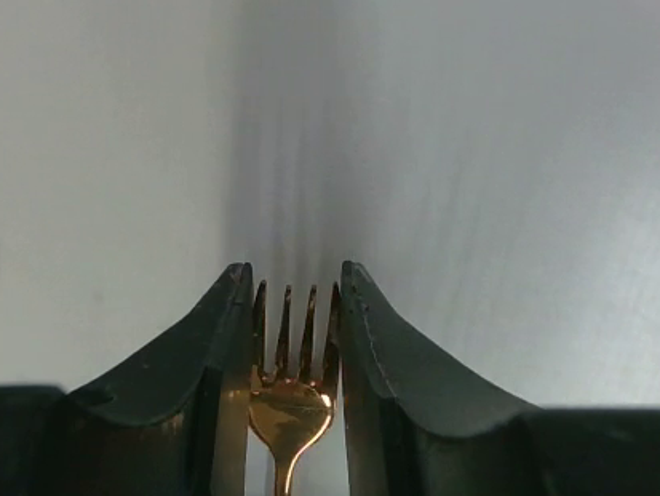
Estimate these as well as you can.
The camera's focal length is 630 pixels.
### The gold fork — depth? (Unit: centimeters)
14.3 cm.

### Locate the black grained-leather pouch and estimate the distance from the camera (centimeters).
Not in frame.

